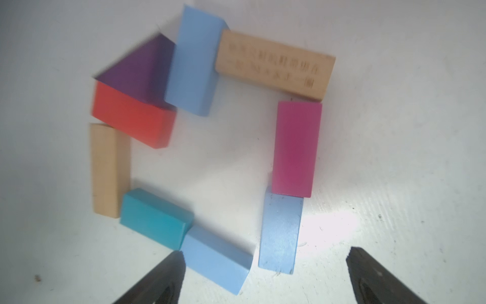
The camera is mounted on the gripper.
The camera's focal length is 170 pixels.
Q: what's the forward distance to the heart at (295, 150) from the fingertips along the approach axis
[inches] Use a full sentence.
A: The axial distance from the jaws to the heart at (295, 150) is 1.4 in.
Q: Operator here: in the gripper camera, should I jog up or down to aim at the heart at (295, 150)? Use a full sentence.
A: In the camera picture, the vertical way to aim at the heart at (295, 150) is up.
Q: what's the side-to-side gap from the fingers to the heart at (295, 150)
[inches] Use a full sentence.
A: The lateral move that lines the hand up with the heart at (295, 150) is 1.0 in to the right.
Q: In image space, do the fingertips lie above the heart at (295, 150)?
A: No.
